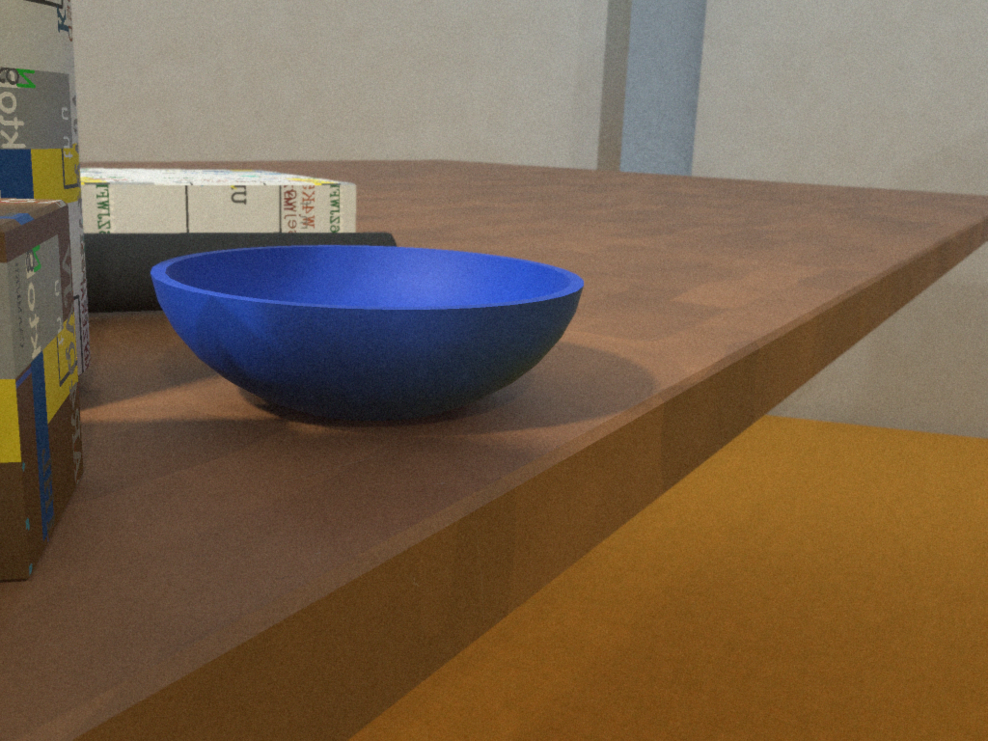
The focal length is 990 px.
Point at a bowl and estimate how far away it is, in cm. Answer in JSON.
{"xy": [367, 341], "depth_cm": 18.4}
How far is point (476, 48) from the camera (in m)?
2.665
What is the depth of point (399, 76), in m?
2.733
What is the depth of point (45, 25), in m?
0.195
